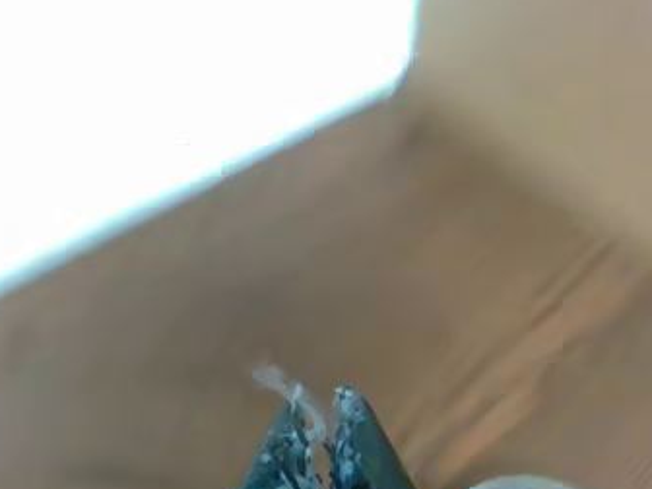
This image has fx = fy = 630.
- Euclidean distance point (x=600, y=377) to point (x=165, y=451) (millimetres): 322
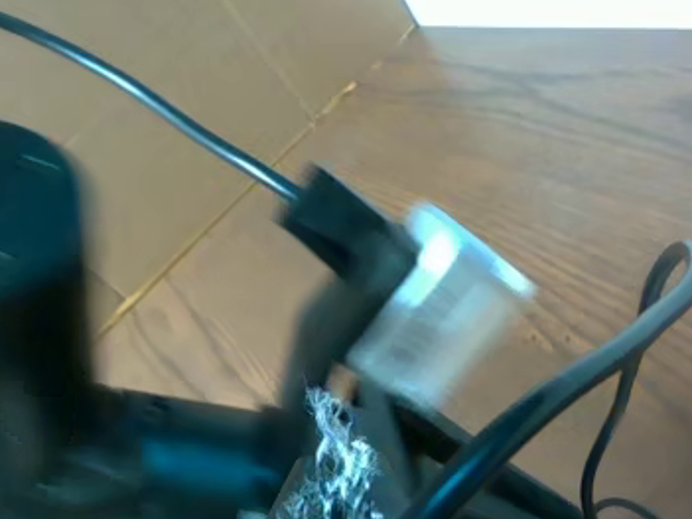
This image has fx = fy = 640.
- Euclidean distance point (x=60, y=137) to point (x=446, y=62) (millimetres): 499
